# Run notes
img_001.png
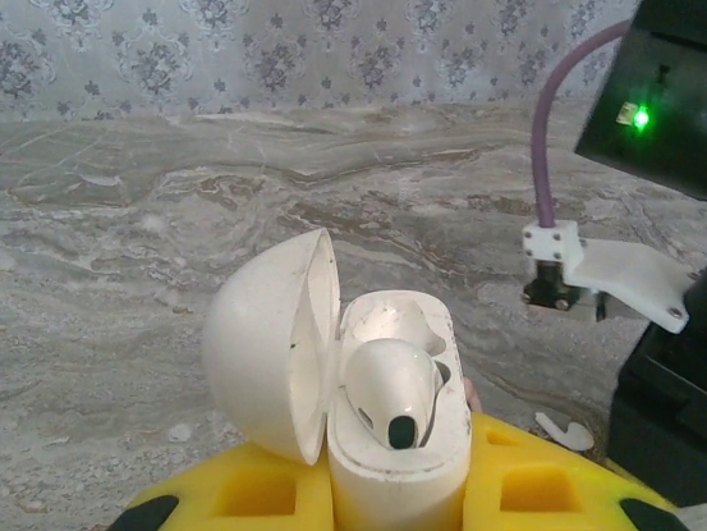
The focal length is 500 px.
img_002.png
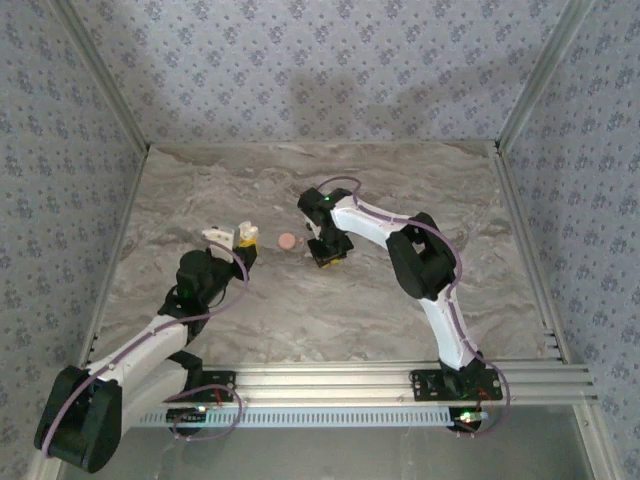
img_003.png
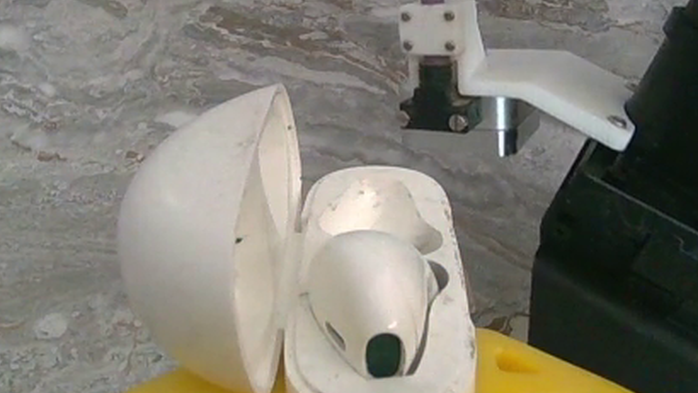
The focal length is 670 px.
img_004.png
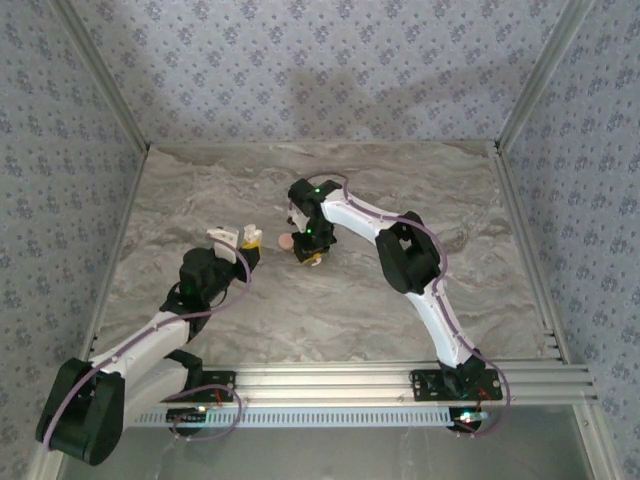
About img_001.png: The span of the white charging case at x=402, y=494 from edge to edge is 0.045 meters.
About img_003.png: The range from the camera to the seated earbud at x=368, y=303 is 0.068 meters.
